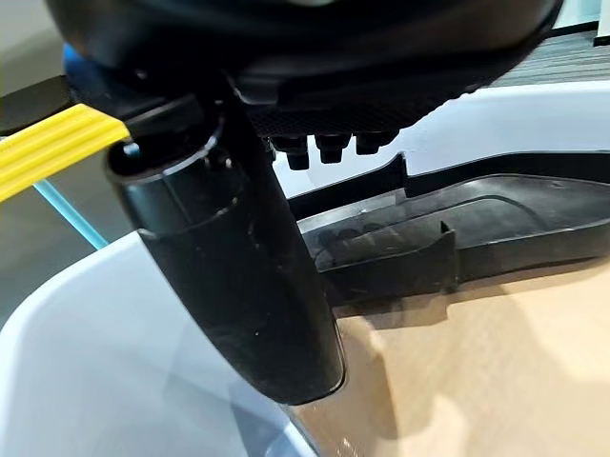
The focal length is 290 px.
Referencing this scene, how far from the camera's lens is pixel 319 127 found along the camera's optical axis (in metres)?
0.074

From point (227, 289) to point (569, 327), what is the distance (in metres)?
0.185

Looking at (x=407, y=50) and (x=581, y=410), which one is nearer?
(x=407, y=50)

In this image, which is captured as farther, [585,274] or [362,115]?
[585,274]

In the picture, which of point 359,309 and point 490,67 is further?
point 359,309

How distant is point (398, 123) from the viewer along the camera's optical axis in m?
0.073

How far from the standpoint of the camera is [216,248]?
0.056m

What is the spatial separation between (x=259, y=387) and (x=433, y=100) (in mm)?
84

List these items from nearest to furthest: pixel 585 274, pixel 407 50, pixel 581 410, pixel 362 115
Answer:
pixel 407 50 → pixel 362 115 → pixel 581 410 → pixel 585 274

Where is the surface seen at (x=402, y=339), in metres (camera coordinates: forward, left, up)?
(0.181, -0.062, -0.065)

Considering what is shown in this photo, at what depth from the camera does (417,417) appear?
0.484ft

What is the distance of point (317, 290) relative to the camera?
0.077 metres

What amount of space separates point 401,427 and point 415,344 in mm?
47

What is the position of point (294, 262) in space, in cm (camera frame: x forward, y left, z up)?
(6.7, 0.2, -0.6)

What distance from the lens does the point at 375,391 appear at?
165mm

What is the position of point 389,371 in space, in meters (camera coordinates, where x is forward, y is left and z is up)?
(0.170, -0.050, -0.080)

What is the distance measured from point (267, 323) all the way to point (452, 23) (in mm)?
65

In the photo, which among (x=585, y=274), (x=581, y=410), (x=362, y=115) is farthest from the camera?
(x=585, y=274)

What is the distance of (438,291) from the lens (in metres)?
0.194

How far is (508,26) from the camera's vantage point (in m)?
0.045

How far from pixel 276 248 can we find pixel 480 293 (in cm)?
17.3

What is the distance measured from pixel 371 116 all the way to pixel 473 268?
0.497 feet

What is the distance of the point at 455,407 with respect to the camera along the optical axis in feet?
0.473
